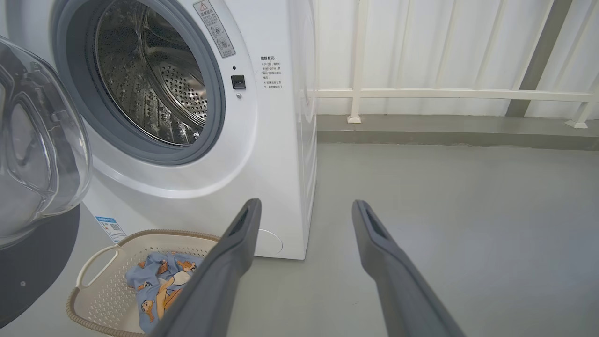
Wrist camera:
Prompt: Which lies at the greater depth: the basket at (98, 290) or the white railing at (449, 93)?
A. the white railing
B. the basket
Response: A.

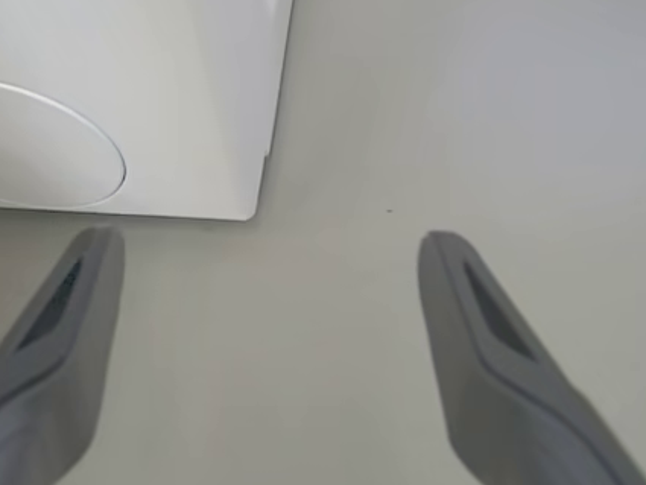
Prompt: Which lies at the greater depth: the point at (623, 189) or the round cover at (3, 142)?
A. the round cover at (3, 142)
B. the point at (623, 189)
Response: B.

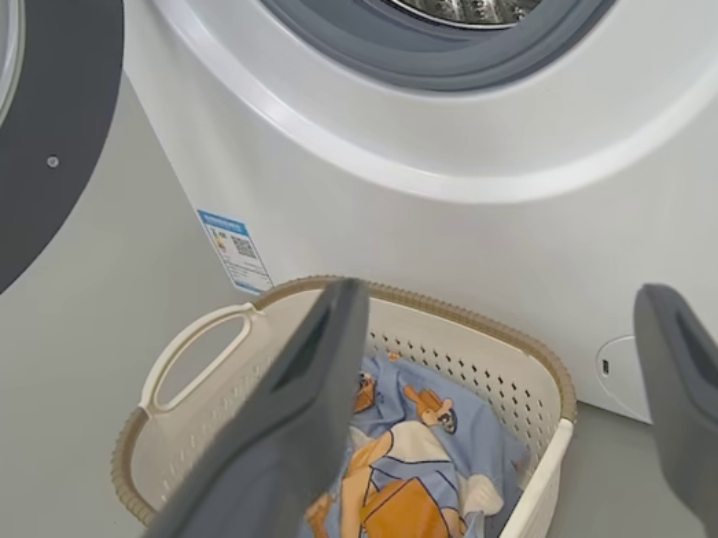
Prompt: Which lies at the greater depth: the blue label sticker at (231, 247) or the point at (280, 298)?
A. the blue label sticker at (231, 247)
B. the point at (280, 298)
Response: A.

